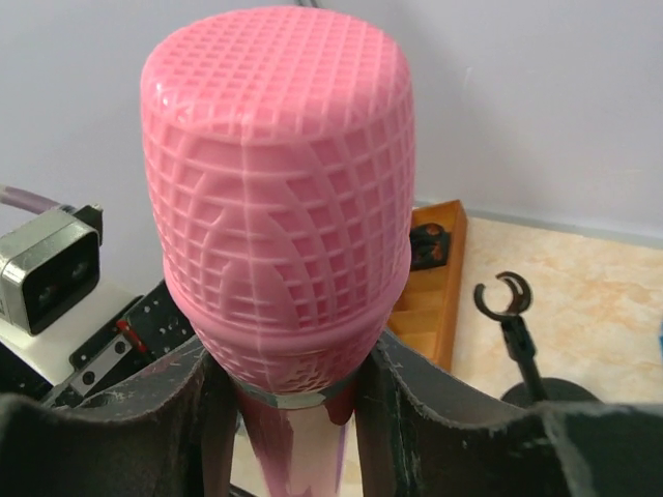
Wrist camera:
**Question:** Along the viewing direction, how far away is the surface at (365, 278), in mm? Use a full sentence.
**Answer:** The distance between the lens and the surface at (365, 278) is 68 mm.

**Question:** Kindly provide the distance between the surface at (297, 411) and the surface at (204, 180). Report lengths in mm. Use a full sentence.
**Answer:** The Euclidean distance from the surface at (297, 411) to the surface at (204, 180) measures 60 mm.

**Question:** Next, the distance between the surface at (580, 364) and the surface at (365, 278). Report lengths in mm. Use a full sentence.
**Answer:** The distance from the surface at (580, 364) to the surface at (365, 278) is 535 mm.

